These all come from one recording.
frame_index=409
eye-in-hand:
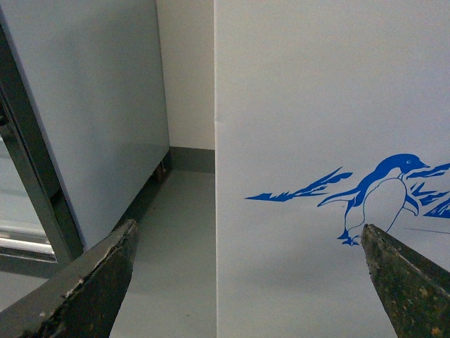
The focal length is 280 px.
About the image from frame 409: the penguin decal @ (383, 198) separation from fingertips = 25.7 cm.
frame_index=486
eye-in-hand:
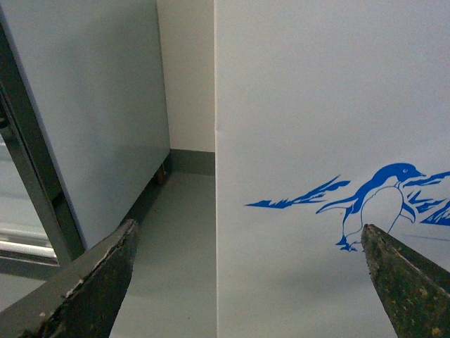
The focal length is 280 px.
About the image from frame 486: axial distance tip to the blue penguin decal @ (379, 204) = 16.2 cm.
